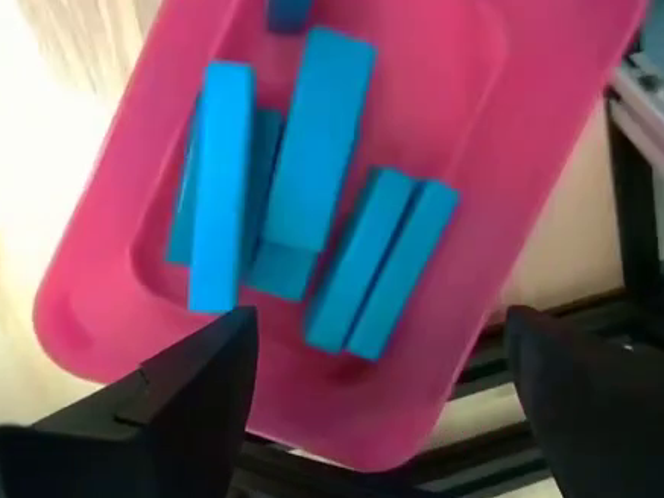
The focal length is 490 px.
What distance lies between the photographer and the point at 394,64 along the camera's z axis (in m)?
0.20

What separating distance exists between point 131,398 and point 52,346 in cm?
8.7

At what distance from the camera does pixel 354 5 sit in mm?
197

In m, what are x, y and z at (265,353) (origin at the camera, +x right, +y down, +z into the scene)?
(-0.028, 0.044, 0.209)

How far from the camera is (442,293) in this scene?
184 millimetres

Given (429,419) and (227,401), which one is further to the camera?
(429,419)

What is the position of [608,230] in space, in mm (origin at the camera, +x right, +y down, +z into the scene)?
(133, -9, 236)

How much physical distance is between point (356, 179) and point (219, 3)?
0.283 feet

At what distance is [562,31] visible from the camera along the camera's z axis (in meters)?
0.17

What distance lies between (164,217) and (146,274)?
2.5cm

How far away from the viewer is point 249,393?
99mm

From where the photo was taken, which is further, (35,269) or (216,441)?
(35,269)

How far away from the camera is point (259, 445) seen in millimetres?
166

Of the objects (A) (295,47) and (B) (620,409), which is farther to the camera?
(A) (295,47)

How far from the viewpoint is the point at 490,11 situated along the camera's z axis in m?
0.20

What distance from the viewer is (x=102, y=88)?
18.7cm

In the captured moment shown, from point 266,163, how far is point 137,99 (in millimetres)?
47

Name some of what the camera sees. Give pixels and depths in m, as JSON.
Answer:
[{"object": "pink-red tray", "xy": [102, 334], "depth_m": 0.158}]
